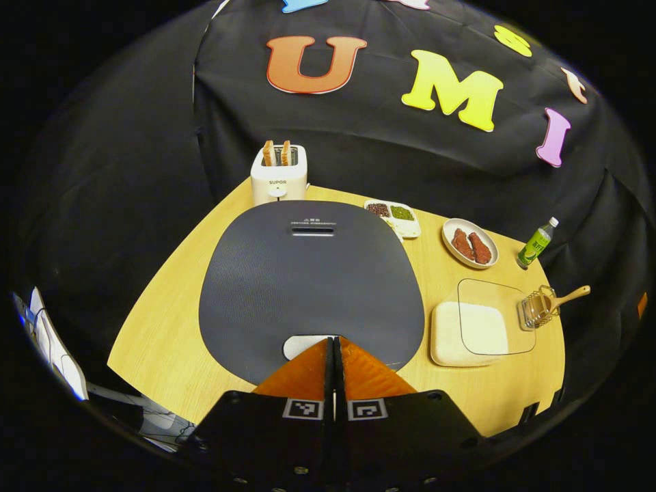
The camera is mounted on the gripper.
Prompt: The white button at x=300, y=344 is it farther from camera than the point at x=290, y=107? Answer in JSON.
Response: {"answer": false}

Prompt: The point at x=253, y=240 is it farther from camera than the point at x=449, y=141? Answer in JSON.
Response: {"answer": false}

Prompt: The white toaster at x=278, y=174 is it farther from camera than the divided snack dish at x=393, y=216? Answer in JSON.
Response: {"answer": false}

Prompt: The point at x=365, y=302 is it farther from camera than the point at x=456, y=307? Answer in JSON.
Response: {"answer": false}

